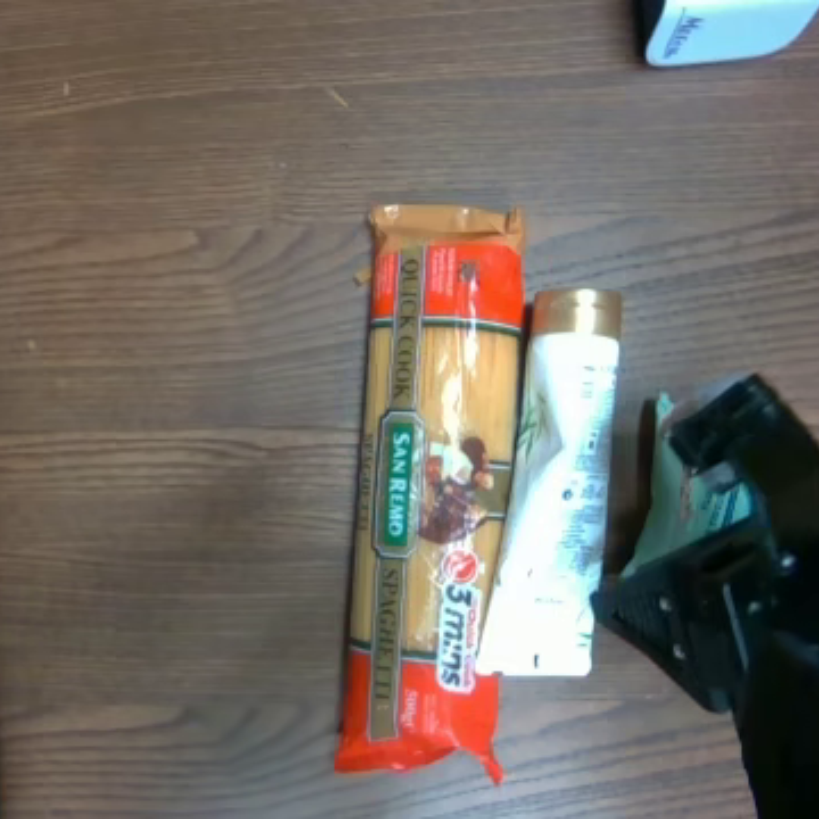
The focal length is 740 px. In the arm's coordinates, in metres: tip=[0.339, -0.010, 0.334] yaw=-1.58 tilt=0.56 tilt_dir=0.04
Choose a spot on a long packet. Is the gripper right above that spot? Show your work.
Long packet: pixel (437, 440)
Going straight down, the gripper lands at: (352, 529)
Offset right in the picture ≈ 0.047 m
Offset up in the picture ≈ 0.050 m
Picture right, in the arm's axes = (cos(yaw), sin(yaw)) = (cos(-1.58), sin(-1.58)) = (-0.009, -1.000)
Picture up, in the arm's axes = (-sin(yaw), cos(yaw)) = (1.000, -0.009)
Move = offset right * picture right + offset up * picture up = 0.047 * (-0.009, -1.000) + 0.050 * (1.000, -0.009) = (0.050, -0.047) m
New position = tip + move = (0.339, -0.010) + (0.050, -0.047) = (0.389, -0.057) m
Length of the move = sqrt(0.050^2 + (-0.047)^2) = 0.069 m
Lined up (within 0.02 m)? 0.069 >= 0.02, so no
